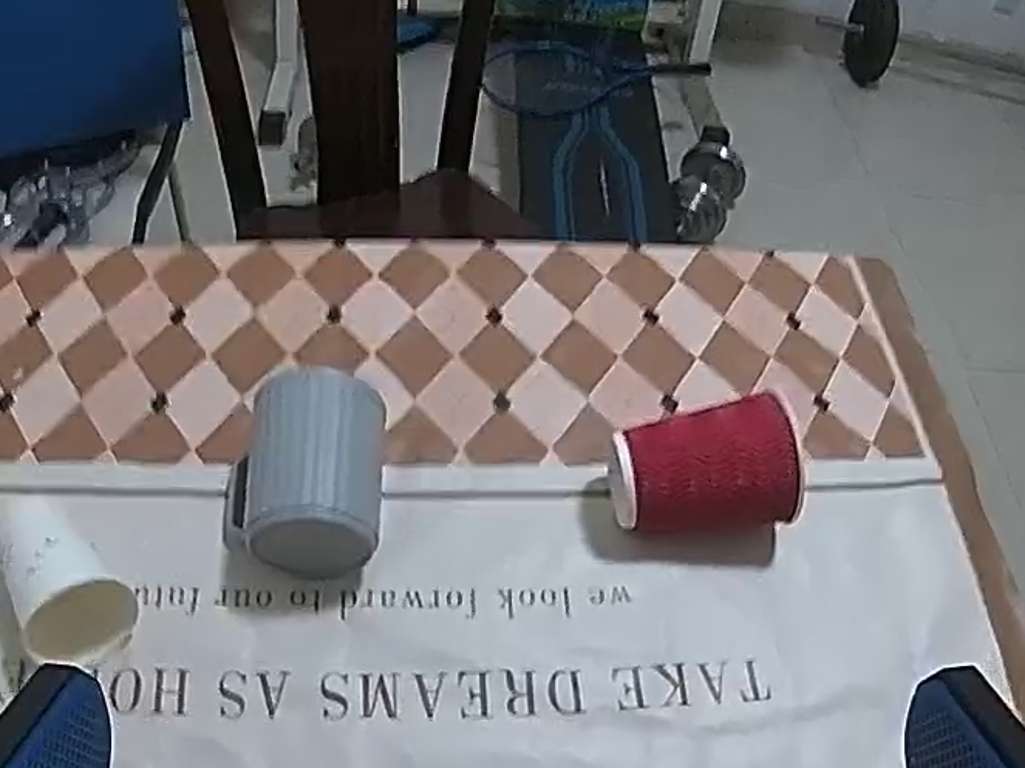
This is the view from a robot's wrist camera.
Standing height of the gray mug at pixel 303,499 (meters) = 0.09
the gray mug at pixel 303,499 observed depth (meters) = 0.53
